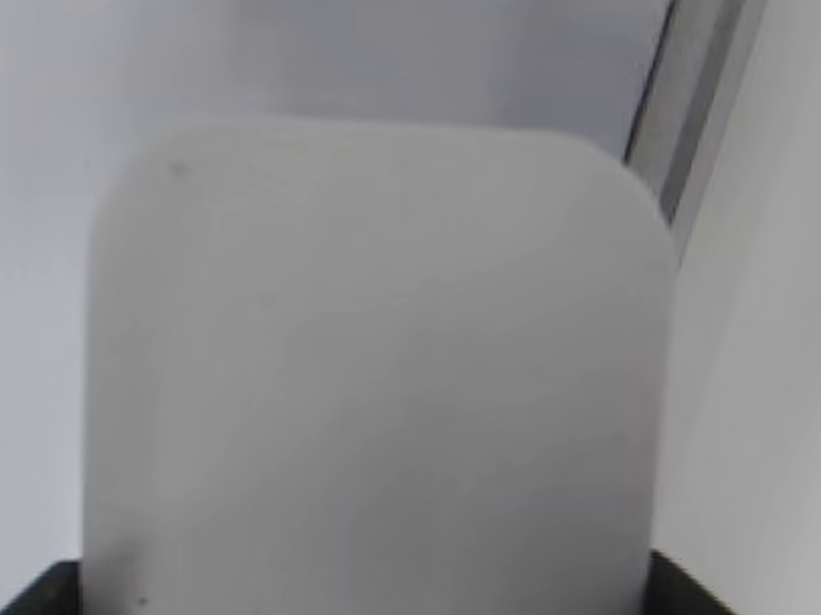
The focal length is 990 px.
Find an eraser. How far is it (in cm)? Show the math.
Pixel: (379, 474)
Endpoints: (86, 525), (648, 537)
Size in pixels = sqrt((648 - 86)**2 + (537 - 525)**2) = 562 px
Physical size ~ 5.9 cm
Distance = focal length * physical size / size in pixels = 990 * 5.9 / 562 = 10.4 cm
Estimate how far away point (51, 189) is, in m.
0.198
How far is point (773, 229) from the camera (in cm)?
21.6
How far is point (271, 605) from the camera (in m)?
0.103
